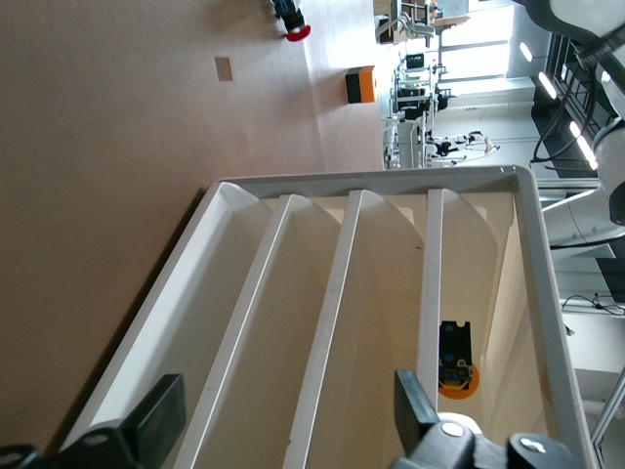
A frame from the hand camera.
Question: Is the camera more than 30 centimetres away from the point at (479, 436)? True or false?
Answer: false

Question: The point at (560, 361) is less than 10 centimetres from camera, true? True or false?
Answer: false

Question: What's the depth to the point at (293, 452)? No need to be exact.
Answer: 20 centimetres

